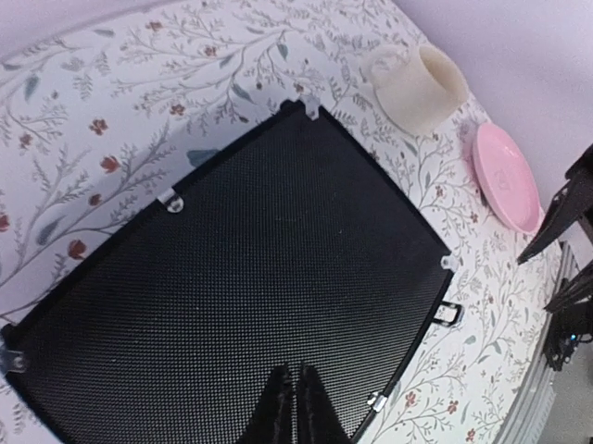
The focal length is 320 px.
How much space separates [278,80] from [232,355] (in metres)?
0.281

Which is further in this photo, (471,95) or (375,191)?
(471,95)

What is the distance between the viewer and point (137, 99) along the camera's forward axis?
0.252 metres

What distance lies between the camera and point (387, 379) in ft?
0.640

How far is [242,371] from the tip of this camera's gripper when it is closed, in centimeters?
8.3

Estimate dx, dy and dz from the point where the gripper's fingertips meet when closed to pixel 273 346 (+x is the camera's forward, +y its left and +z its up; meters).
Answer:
(0.081, 0.012, -0.024)

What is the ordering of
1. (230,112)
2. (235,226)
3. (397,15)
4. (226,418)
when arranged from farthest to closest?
1. (397,15)
2. (230,112)
3. (235,226)
4. (226,418)

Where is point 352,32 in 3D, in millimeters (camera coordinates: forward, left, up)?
(419, -90, 281)

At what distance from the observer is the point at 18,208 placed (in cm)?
18.4

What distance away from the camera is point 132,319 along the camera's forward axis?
5.85 inches

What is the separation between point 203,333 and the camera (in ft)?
0.531

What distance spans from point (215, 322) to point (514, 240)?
480 mm

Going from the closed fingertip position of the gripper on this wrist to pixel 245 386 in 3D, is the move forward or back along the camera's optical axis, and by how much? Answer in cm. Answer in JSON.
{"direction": "forward", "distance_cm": 6.6}

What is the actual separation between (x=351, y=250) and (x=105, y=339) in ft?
0.544

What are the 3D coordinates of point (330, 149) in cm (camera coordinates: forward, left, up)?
(23.8, -2.8, 5.2)

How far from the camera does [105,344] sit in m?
0.138

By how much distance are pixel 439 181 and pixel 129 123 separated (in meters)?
0.363

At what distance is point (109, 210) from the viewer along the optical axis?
216mm

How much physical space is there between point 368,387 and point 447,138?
1.239ft

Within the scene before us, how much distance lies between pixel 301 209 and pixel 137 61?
22.7 centimetres

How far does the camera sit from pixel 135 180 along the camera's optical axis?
9.11 inches

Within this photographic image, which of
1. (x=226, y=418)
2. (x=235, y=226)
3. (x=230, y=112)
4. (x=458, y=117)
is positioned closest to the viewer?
(x=226, y=418)

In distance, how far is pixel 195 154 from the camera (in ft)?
0.851

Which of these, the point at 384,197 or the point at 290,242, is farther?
the point at 384,197

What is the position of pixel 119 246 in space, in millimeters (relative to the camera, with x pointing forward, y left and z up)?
(157, 96, -16)

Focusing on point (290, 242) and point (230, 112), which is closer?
point (290, 242)

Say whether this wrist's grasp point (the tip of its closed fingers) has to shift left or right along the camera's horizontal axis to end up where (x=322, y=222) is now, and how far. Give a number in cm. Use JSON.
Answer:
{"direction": "right", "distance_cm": 2.0}
